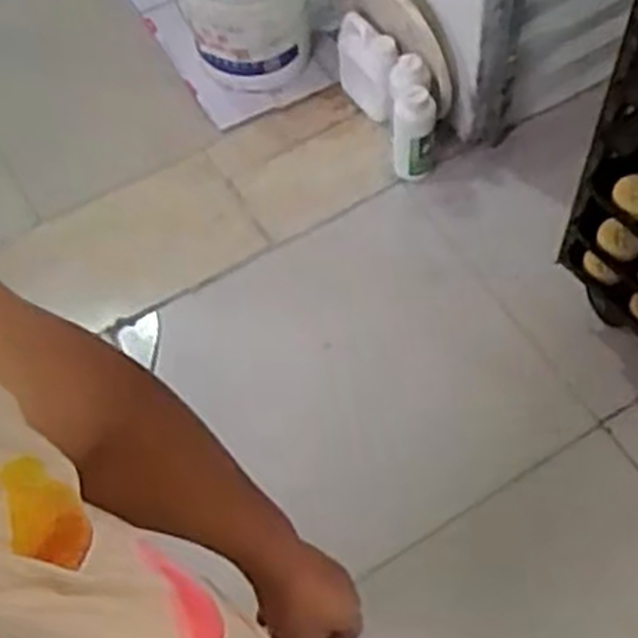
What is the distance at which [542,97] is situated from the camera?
1.842 metres

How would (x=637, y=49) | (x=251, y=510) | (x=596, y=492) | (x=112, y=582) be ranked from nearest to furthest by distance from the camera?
1. (x=112, y=582)
2. (x=251, y=510)
3. (x=637, y=49)
4. (x=596, y=492)

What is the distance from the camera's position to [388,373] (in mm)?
1707

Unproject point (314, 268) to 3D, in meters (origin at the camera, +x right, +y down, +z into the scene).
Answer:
(-0.007, -0.091, 1.772)

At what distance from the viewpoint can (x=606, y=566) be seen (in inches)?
58.28

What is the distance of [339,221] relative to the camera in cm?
180.4

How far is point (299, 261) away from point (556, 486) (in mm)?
601

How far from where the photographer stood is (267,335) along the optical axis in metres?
1.764

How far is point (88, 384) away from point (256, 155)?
57.33 inches

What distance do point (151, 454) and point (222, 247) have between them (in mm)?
1297

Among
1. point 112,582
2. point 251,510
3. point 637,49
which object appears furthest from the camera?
point 637,49

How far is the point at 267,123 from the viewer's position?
1885 millimetres

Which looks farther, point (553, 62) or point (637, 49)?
point (553, 62)

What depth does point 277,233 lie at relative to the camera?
1783mm

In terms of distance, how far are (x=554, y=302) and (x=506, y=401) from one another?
0.188 metres

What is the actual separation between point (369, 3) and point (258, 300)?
574mm

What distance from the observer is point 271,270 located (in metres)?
1.793

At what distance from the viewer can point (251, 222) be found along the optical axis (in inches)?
70.75

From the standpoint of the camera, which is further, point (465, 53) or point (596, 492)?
point (465, 53)

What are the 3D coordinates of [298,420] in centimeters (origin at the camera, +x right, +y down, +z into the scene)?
(-3.6, 17.5, 168.4)

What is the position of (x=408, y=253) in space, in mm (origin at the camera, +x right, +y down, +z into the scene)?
(160, -117, 1741)

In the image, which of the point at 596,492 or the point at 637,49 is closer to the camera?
the point at 637,49

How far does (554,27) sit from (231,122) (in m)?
0.650
